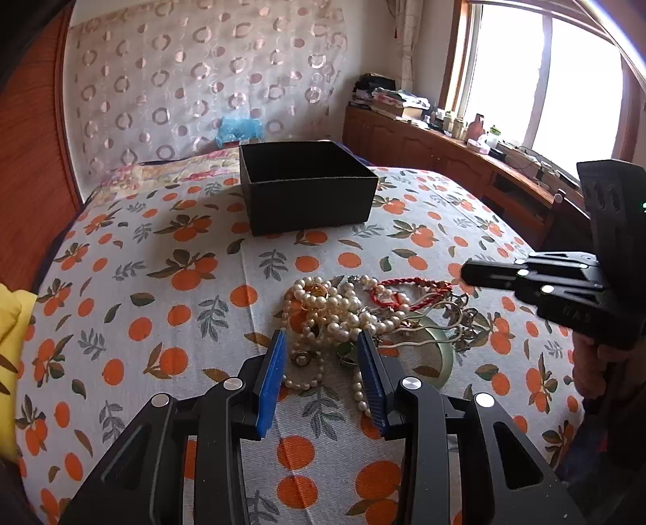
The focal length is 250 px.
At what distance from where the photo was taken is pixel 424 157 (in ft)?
4.613

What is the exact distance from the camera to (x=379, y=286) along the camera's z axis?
0.611ft

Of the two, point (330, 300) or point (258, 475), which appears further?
point (330, 300)

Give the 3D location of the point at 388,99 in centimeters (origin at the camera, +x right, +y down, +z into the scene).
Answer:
(49.0, -131.3, 147.7)

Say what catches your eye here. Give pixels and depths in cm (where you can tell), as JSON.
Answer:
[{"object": "black open box", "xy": [307, 186], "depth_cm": 21.2}, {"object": "bed", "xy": [162, 283], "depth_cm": 17.9}, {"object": "yellow cloth", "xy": [10, 323]}, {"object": "red cord bracelet", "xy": [408, 293]}, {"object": "pale green bangle", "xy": [436, 343]}]

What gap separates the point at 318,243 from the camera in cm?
23.6

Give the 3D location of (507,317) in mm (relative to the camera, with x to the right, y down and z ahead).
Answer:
(185, 42, 197)

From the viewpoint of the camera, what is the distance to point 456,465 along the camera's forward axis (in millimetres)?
104

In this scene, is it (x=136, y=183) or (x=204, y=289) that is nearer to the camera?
(x=204, y=289)

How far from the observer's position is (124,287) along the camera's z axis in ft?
0.553

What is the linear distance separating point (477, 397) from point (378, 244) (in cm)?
19.8

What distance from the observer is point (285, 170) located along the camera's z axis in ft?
1.032

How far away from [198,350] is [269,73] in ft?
7.074

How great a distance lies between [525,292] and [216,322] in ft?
0.678

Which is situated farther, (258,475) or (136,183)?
(136,183)

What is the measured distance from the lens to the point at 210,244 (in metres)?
0.218

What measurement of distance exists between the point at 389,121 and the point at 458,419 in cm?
198.3

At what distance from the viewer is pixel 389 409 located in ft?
0.225
